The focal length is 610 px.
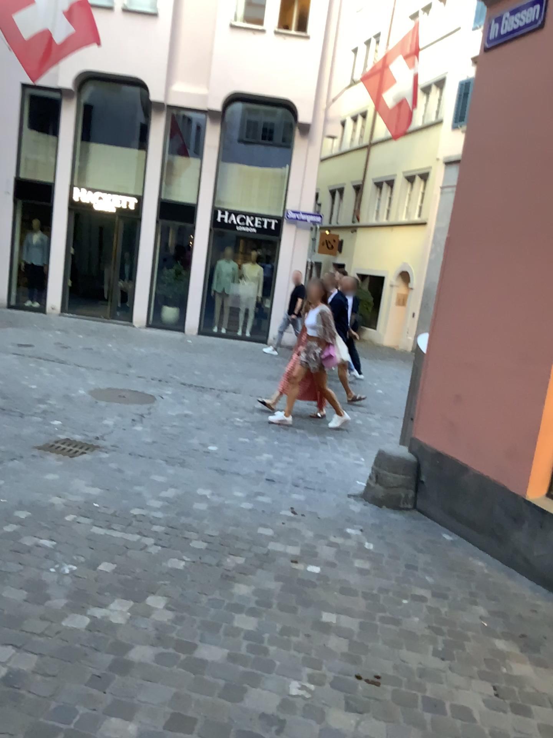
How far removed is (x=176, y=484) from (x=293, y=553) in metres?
1.21

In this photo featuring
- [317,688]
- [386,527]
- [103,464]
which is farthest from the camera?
[103,464]

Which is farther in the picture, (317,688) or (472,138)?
(472,138)

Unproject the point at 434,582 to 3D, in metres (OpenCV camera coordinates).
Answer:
(0.84, 1.17, 3.23)

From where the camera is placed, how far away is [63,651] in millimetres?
2146

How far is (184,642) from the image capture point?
2.31m

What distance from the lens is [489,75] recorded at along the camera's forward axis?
13.2 ft

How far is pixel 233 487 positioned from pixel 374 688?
228 cm

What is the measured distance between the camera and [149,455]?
482cm

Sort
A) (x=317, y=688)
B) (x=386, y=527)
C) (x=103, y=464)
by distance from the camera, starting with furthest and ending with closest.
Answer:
(x=103, y=464) → (x=386, y=527) → (x=317, y=688)

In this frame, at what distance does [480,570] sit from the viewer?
3.50m

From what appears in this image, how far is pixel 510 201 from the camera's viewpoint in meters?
3.79

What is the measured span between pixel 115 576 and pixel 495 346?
8.47 ft

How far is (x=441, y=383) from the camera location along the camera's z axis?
14.2ft

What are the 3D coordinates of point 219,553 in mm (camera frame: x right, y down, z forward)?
(-296, 1005, 3195)

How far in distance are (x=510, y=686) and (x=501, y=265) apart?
242cm

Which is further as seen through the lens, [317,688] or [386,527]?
[386,527]

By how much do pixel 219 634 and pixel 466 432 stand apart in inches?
89.7

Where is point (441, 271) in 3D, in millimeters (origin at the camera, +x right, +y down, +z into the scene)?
(1183, -643, 4379)

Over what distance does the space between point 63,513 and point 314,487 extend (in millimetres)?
1916

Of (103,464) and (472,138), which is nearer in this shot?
(472,138)

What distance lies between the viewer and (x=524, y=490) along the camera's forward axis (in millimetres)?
3469

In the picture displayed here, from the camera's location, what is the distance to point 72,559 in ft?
9.41
